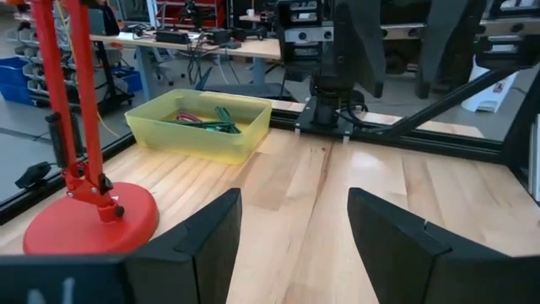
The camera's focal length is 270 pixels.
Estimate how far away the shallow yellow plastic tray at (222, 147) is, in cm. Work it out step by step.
Physical size ≈ 28.0 cm
Edge pixels: (125, 114), (265, 134)
Size in the image = √((265 - 125)² + (134 - 114)²) = 141 px
Depth = focal length × physical size / size in the image = 270 × 28.0 / 141 = 53.6 cm
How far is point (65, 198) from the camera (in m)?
0.370
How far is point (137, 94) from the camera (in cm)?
320.6
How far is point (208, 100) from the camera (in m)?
0.660
